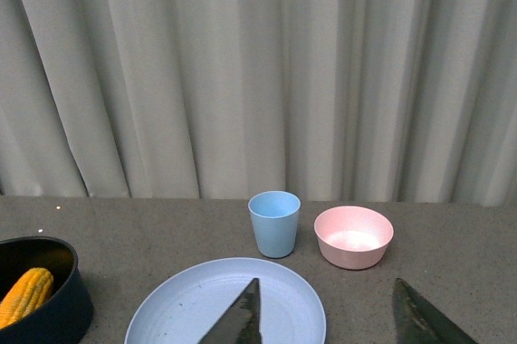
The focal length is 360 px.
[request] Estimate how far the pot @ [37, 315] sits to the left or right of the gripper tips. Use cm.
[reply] Left 26.8 cm
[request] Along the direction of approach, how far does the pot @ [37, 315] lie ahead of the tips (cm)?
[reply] Approx. 18.4 cm
